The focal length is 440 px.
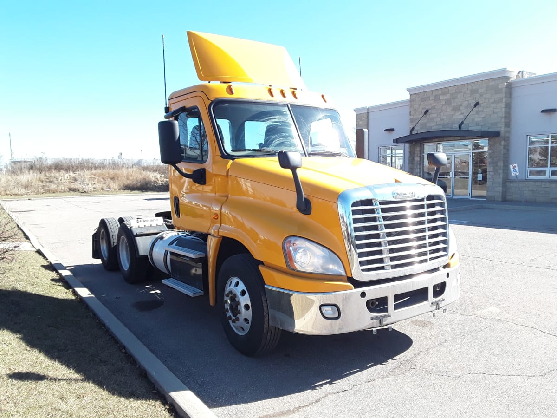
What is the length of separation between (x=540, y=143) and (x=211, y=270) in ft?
69.0

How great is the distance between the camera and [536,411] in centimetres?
331

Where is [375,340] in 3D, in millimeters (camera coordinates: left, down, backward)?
(-1049, 1419, -4758)

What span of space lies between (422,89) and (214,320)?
75.9 feet

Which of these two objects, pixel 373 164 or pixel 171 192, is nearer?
pixel 373 164

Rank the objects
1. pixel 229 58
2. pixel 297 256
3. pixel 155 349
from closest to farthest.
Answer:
pixel 297 256 → pixel 155 349 → pixel 229 58

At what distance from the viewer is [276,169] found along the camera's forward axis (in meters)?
4.30

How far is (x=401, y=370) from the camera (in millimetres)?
4035

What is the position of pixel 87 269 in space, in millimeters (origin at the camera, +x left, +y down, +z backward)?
(3623, 1152, -8391)

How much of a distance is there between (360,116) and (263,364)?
26.9m

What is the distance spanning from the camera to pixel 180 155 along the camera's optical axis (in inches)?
193

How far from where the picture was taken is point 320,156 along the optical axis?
5078 millimetres

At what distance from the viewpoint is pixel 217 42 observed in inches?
221

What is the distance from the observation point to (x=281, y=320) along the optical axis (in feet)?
12.5

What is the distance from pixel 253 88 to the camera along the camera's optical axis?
5223 millimetres

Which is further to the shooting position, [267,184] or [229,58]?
[229,58]

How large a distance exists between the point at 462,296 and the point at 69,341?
5094 mm

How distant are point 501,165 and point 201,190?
805 inches

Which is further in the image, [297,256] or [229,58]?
[229,58]

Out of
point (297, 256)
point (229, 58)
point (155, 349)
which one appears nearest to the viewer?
point (297, 256)

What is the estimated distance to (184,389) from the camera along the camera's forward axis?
142 inches

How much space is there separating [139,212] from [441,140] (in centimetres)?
1647

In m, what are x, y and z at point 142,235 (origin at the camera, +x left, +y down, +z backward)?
(2.18, 0.42, -7.07)
